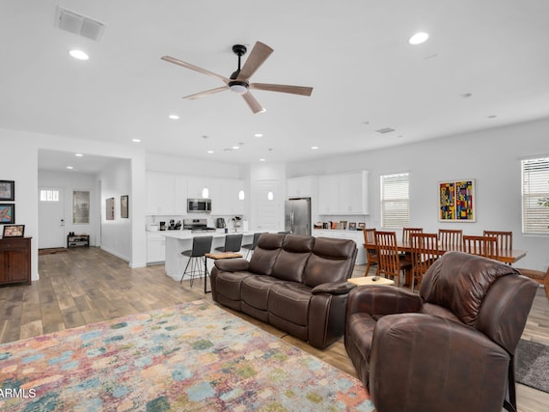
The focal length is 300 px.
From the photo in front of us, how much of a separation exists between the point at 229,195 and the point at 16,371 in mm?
7127

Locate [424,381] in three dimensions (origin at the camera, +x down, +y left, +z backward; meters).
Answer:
(1.03, -0.88, -1.78)

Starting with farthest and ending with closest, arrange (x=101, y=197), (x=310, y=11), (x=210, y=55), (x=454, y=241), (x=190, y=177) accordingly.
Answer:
(x=101, y=197)
(x=190, y=177)
(x=454, y=241)
(x=210, y=55)
(x=310, y=11)

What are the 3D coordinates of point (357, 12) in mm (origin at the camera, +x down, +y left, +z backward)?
(-1500, -642, -2348)

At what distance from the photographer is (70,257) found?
8518 mm

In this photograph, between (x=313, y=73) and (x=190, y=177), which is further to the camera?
(x=190, y=177)

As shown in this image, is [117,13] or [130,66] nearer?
[117,13]

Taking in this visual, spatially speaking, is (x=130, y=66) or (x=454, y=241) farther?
(x=454, y=241)

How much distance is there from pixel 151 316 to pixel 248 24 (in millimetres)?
3363

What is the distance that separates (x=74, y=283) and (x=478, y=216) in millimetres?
7662

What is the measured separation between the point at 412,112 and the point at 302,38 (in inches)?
109

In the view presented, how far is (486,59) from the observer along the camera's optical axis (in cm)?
309

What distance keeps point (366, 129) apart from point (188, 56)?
3.72 m

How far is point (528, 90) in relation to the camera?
386cm

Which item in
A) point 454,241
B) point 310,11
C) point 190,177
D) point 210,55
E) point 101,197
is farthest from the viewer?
point 101,197

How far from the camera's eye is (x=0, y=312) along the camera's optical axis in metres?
3.96

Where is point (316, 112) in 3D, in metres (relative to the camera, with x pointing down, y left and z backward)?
(-1.46, -0.66, -4.72)

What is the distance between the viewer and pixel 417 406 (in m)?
1.79

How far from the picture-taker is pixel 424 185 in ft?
21.9

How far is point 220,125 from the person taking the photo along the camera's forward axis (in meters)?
5.41

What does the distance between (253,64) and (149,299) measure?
12.0 feet

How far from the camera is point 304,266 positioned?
377cm

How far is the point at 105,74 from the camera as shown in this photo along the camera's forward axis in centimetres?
337
